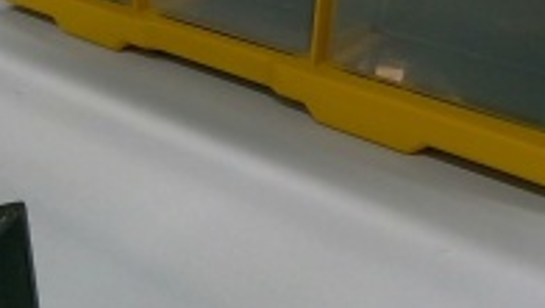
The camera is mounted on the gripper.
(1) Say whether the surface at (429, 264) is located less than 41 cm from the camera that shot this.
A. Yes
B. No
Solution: A
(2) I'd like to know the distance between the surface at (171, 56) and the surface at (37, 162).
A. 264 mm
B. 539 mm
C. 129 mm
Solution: C
